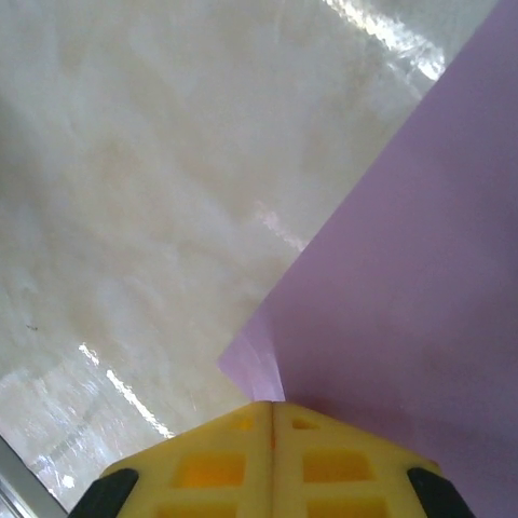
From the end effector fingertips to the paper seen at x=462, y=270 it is 5.2 centimeters.
